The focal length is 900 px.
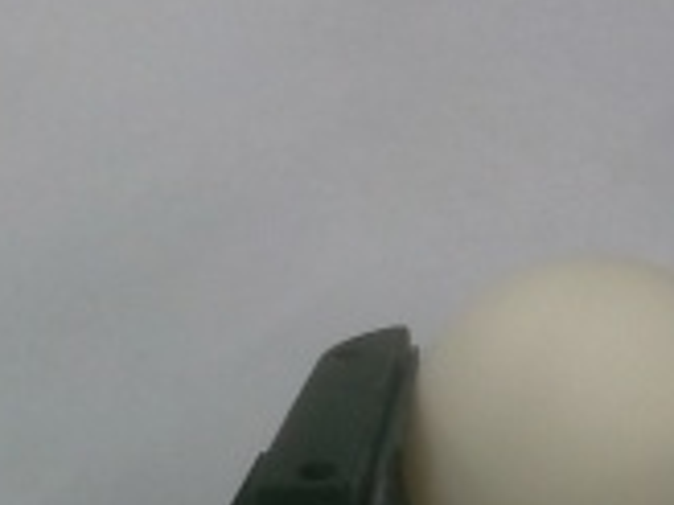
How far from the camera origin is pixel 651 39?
297 mm

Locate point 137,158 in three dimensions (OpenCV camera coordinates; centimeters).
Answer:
(-4.8, -2.3, 23.9)

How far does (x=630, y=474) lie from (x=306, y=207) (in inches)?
6.71

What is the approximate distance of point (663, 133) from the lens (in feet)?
0.863

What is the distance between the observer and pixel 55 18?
0.276 meters

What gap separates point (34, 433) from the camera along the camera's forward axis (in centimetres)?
18.3

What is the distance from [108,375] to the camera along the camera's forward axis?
193mm

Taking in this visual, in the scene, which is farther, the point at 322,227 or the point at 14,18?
the point at 14,18

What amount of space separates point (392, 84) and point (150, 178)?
0.077m

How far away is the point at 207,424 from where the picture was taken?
186 mm

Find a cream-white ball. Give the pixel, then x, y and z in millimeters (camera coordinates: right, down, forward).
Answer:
(593, 445), at (20, 15, 66)

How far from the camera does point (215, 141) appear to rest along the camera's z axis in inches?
9.64

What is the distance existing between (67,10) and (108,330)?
4.67 inches

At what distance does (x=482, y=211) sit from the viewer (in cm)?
23.4

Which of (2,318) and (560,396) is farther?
(2,318)

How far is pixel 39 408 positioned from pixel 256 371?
0.140 ft

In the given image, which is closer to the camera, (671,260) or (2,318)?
(2,318)

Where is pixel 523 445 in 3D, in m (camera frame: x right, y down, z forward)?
(0.015, 0.015, 0.069)
